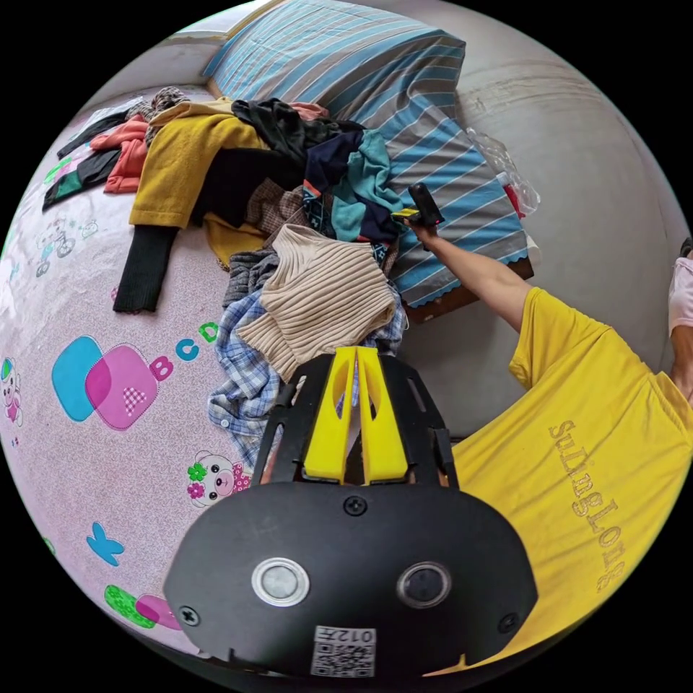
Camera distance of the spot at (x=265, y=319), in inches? 13.6 inches.
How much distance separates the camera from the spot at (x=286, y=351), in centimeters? 36.0 centimeters.
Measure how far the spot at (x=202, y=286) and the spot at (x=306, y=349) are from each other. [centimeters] 25.9 centimeters.
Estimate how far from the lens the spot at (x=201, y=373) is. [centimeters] 30.2 centimeters.
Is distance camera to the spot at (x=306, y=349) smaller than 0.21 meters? No.
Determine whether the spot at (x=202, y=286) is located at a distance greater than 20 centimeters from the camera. Yes.
